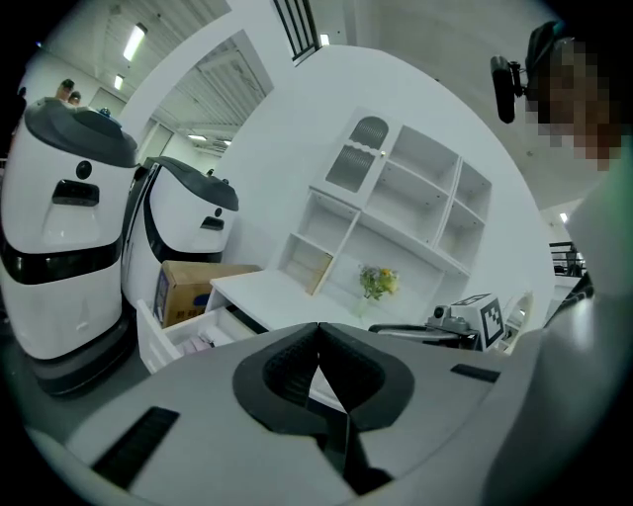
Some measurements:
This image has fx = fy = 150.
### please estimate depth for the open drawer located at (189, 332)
36 cm

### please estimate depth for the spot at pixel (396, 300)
92 cm

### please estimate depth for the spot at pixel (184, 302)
47 cm

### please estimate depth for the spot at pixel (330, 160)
75 cm

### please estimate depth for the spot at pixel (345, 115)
101 cm

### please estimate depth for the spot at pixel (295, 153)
108 cm

